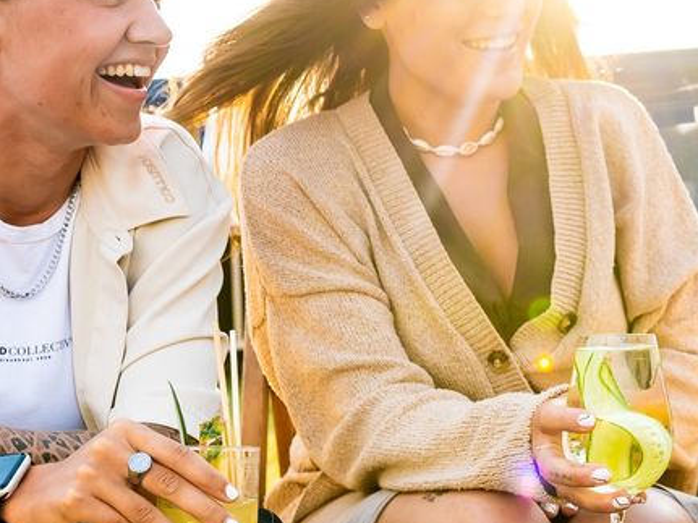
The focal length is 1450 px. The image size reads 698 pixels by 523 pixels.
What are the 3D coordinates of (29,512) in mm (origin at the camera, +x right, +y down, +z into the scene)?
(-459, 363, 2254)

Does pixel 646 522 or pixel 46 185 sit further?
pixel 46 185

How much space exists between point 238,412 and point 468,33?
1.12m

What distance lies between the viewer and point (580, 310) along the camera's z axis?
9.49 ft

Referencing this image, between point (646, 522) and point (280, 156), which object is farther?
point (280, 156)

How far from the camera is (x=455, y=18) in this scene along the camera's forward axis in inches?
112

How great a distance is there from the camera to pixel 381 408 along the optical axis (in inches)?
104

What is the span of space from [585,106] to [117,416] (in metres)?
1.21

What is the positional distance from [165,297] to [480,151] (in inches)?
30.1

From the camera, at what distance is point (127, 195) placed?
9.18 feet

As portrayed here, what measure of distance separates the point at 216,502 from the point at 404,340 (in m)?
0.81

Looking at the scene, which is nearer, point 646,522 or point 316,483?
point 646,522

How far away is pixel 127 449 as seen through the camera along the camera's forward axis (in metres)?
2.15

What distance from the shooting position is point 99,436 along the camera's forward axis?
2.21 meters

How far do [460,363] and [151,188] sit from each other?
673 millimetres

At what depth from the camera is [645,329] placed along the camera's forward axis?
9.83 ft

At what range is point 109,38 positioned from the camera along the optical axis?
264cm

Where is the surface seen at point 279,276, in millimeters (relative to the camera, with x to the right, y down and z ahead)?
(-130, 26, 2855)

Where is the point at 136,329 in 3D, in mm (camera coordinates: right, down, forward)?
(-374, 118, 2705)

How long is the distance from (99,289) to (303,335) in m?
0.38

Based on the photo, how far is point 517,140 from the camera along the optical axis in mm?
3071
